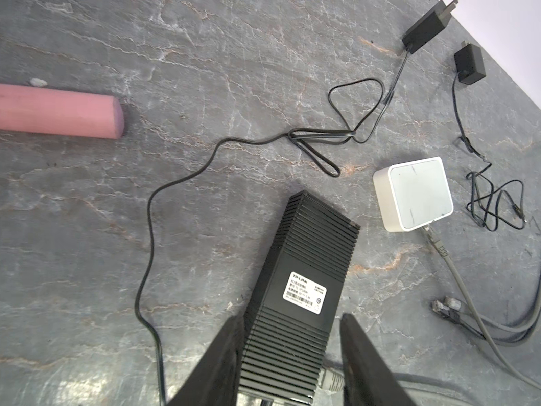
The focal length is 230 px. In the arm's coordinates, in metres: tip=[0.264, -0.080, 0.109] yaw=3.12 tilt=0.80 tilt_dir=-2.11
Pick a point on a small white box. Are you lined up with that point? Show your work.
Small white box: pixel (412, 186)
Going straight down, the gripper lands at: (227, 293)
Gap right in the picture ≈ 0.196 m
Gap up in the picture ≈ 0.096 m
Picture right, in the arm's axes = (cos(yaw), sin(yaw)) = (cos(3.12), sin(3.12)) = (-1.000, 0.022)
Picture up, in the arm's axes = (-sin(yaw), cos(yaw)) = (-0.022, -1.000)
Move = gap right · picture right + gap up · picture up = 0.196 · (-1.000, 0.022) + 0.096 · (-0.022, -1.000) = (-0.198, -0.092) m
Goal = tip + move = (0.264, -0.080) + (-0.198, -0.092) = (0.066, -0.172) m
Length of the move = √((-0.198)² + (-0.092)²) = 0.218 m
Lined up (within 0.02 m)? 0.218 ≥ 0.02, so no
